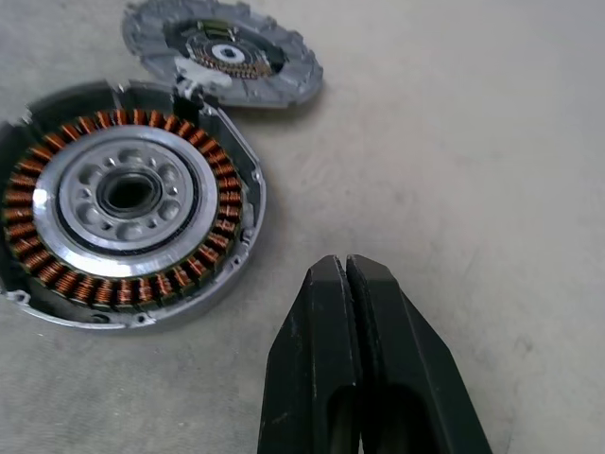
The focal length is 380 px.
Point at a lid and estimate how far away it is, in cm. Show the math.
Location: (223, 49)
Endpoints: (126, 43), (318, 63)
Span in the image = √((318 − 126)² + (63 − 43)²) = 193 px
Physical span ≈ 9.2 cm
Distance = focal length × physical span ÷ span in the image = 380 × 9.2 ÷ 193 = 18.1 cm
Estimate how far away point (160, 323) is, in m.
0.12
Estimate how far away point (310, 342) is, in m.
0.06
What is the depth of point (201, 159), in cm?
13.9
